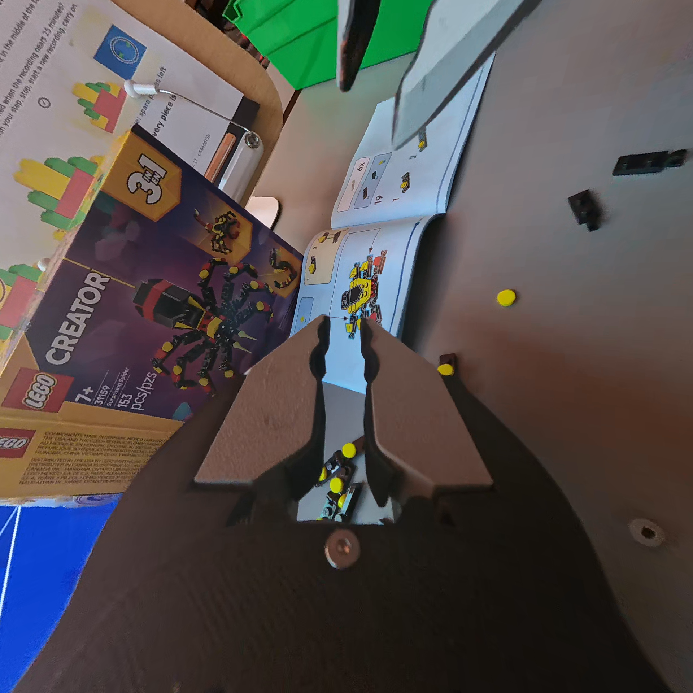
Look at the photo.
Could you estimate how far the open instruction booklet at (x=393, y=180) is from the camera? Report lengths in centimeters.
22 centimeters
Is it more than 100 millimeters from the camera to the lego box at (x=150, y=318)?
yes
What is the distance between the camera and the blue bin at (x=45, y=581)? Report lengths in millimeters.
162 millimeters
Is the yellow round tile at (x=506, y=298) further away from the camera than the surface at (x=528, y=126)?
no
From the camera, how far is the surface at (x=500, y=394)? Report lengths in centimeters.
14 centimeters
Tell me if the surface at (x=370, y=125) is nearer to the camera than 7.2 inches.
no
